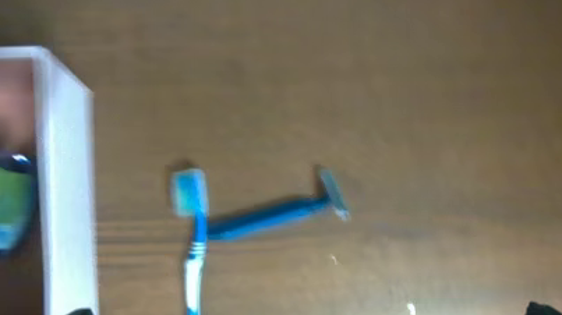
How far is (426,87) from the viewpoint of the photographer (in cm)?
41.2

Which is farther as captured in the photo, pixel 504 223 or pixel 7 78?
pixel 504 223

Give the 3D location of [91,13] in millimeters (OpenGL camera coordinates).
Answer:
(-162, 123, -393)

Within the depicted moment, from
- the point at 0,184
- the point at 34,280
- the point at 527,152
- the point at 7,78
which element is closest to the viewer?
the point at 0,184

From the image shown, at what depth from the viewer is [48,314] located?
0.886 feet

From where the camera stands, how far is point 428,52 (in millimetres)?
417

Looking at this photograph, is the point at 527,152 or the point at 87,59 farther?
the point at 527,152

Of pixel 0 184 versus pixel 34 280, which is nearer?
pixel 0 184

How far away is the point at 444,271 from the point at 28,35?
406 millimetres

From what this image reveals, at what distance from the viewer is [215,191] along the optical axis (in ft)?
1.24

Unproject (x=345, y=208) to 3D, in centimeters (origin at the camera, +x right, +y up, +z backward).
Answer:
(5.5, -4.4, -38.6)

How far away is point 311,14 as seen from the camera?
0.41m

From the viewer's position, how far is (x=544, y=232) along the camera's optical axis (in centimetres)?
40.0

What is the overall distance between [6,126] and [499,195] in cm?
42.3

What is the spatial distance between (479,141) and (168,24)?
0.30 meters

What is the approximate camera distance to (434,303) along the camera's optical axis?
381 mm

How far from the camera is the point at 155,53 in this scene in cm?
39.2

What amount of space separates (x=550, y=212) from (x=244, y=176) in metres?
0.28

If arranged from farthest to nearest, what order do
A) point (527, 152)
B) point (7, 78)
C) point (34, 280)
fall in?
point (527, 152) → point (34, 280) → point (7, 78)

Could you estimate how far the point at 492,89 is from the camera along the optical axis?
0.42m

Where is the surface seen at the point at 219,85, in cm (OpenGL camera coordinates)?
(-5.2, 6.2, -39.3)

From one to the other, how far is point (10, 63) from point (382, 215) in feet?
0.99

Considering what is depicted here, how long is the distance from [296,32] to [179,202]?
0.18 meters
